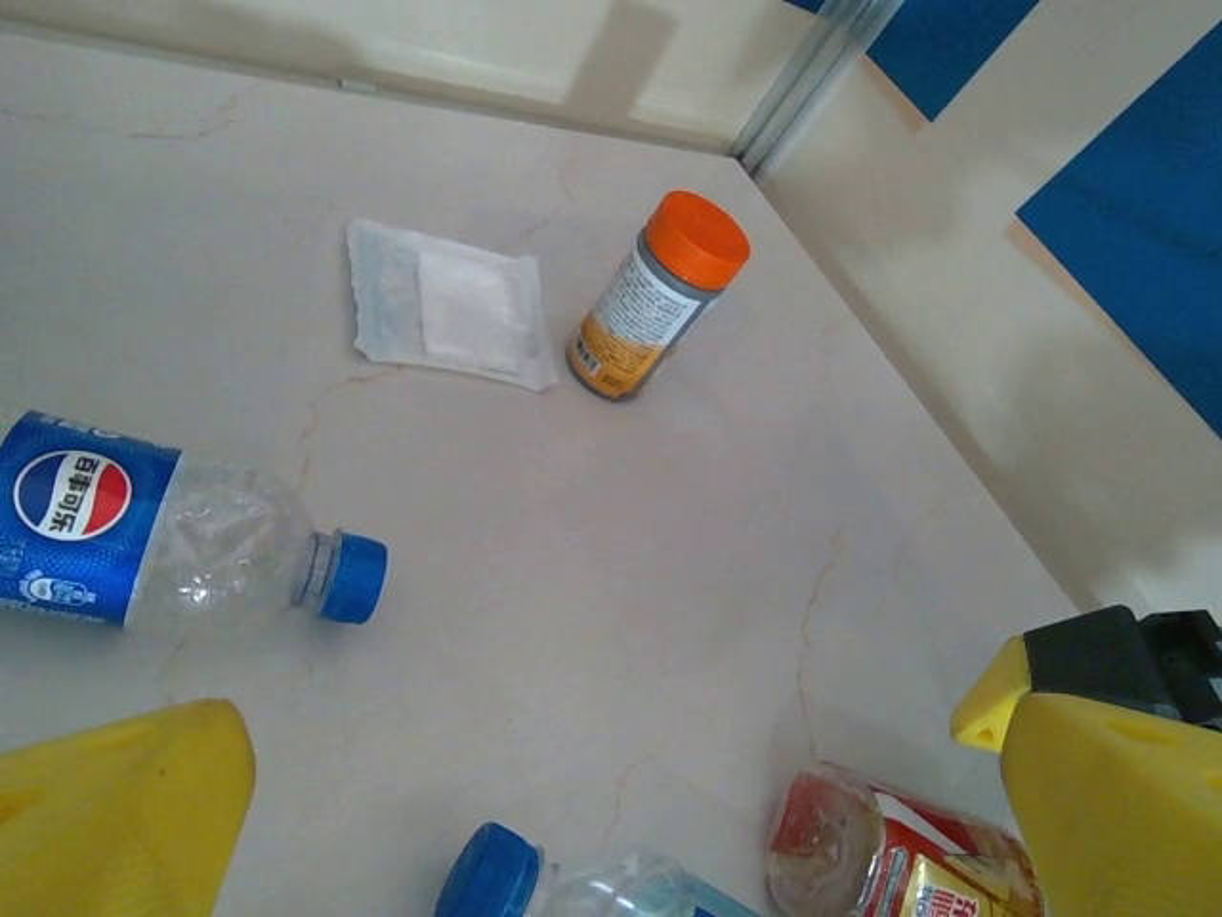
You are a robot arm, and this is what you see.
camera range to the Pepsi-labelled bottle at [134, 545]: 21 centimetres
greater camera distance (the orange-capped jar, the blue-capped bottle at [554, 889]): The orange-capped jar
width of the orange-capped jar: 5 centimetres
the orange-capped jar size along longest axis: 12 centimetres
